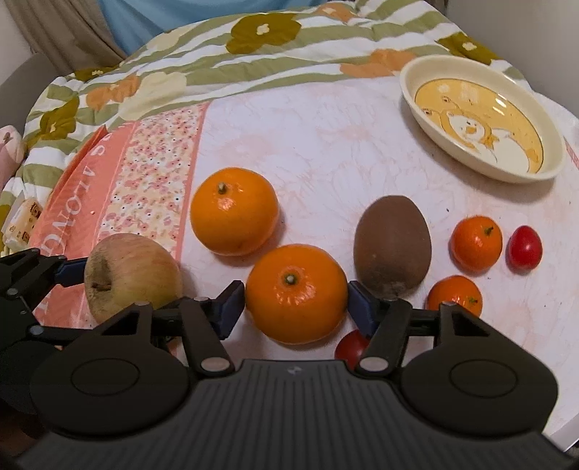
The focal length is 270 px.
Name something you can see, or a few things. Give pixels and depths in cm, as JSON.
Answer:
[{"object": "cream bowl", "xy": [452, 145], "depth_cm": 17.9}, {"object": "brown kiwi", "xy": [393, 246], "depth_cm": 14.5}]

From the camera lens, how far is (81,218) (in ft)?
0.755

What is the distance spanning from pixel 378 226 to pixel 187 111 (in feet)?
0.893

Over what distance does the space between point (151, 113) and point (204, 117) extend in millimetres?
511

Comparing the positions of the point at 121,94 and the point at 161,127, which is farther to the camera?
the point at 121,94

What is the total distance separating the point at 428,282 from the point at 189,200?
203 millimetres

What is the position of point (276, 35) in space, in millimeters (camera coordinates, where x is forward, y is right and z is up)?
(695, -51, 582)

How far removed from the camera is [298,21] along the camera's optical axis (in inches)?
26.95

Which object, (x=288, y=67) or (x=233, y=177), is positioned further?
(x=288, y=67)

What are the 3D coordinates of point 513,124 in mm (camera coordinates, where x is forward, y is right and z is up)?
(216, 253, 112)

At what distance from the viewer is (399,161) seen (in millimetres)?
215

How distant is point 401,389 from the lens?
0.046 meters

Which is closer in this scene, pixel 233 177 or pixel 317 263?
pixel 317 263

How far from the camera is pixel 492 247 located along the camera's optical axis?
0.460 ft

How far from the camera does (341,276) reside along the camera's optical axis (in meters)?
0.127

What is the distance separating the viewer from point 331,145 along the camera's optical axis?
23.4 centimetres

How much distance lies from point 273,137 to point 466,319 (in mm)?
224

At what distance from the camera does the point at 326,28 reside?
64.9cm
